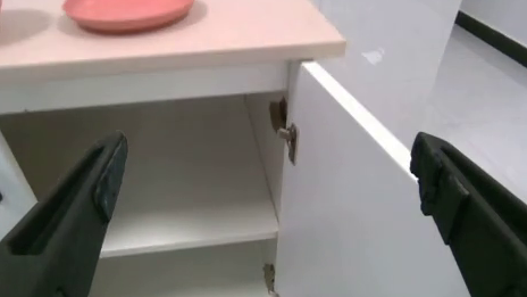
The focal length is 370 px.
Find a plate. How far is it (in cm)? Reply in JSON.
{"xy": [132, 6], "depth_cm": 51.0}
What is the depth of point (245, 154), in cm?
79.0
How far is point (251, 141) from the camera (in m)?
0.821
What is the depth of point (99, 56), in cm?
38.1
